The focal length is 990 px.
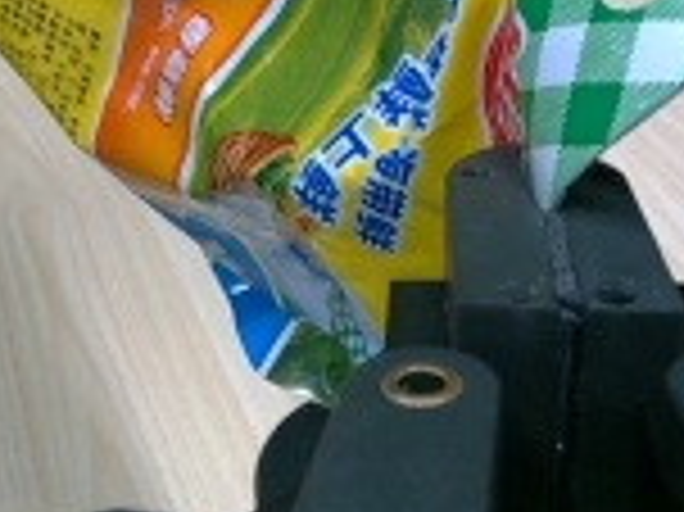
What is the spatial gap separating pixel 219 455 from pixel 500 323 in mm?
211

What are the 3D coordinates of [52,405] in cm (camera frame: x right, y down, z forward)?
(-8.2, 4.2, 29.6)

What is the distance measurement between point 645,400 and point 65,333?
0.853 feet

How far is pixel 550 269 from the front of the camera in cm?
8.4

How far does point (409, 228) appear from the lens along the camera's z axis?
13.1 cm

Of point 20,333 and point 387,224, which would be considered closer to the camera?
point 387,224

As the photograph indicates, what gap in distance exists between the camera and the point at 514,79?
9.5 centimetres

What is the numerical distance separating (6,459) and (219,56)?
0.577ft

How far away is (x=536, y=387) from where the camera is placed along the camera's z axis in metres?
0.08

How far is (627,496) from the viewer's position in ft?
0.26

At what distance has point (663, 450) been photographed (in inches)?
2.75

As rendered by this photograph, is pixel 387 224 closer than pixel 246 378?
Yes

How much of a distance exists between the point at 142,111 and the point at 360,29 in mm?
55

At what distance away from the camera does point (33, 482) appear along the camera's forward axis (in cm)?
27.9

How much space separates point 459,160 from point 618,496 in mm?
41

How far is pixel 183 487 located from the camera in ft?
0.90

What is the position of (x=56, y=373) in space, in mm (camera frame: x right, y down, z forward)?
(-83, 34, 304)

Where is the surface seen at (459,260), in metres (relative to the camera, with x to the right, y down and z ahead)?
(0.010, 0.000, 0.086)

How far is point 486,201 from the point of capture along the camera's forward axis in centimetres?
9.4

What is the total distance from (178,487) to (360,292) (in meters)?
0.15
